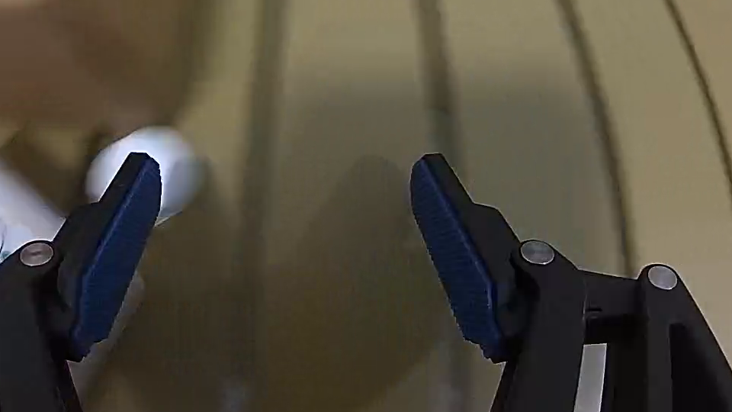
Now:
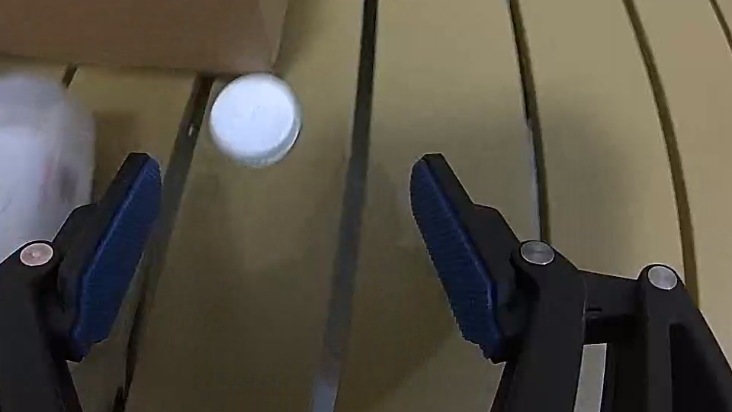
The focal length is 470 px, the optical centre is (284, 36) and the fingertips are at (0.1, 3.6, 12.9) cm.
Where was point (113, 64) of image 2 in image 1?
[12, 112]
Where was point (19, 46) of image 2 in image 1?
out of view
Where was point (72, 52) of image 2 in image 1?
out of view
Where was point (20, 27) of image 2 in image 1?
out of view
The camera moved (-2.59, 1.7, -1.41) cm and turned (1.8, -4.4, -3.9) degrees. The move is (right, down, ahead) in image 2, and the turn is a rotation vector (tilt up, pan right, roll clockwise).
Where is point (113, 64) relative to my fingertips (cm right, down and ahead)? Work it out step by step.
In image 1: (12, 112)
Lens distortion: too large to triangulate
Estimated depth ≈ 16.8 cm
Right of the camera ≈ -6.4 cm
Down from the camera ≈ 1.1 cm
Offset = (right, down, depth) − fingertips = (-6.4, 1.1, 16.8) − (0.1, 3.6, 12.9) = (-6.5, -2.5, 3.9) cm
Between the fingers? no
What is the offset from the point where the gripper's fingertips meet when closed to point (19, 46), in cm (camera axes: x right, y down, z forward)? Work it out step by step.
In image 1: out of view, so can't triangulate
Estimated depth ≈ 17.1 cm
Right of the camera ≈ -10.9 cm
Down from the camera ≈ 0.4 cm
Offset = (right, down, depth) − fingertips = (-10.9, 0.4, 17.1) − (0.1, 3.6, 12.9) = (-11.0, -3.2, 4.2) cm
Between the fingers? no
